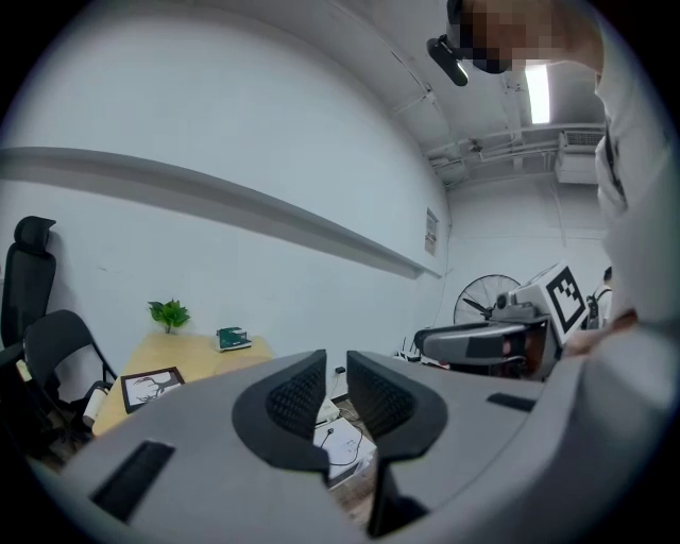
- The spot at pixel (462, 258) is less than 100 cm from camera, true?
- No
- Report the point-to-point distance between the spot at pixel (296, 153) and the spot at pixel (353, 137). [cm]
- About 58.0 cm
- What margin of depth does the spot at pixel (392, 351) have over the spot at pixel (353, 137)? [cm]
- About 74.0 cm
